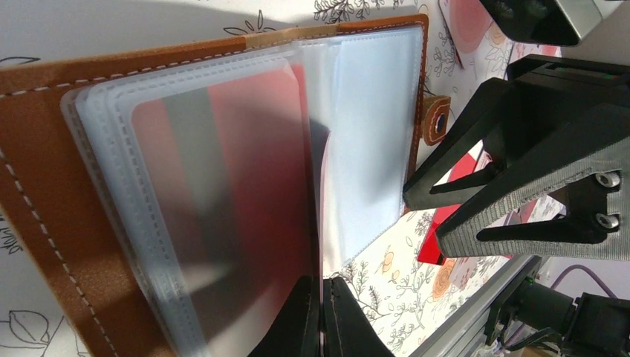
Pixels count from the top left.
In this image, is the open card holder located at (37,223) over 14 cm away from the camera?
no
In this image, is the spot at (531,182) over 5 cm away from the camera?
yes
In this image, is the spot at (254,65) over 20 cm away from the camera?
no
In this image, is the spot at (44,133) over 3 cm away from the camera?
yes
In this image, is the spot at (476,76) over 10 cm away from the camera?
yes
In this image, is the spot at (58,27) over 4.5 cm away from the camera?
yes
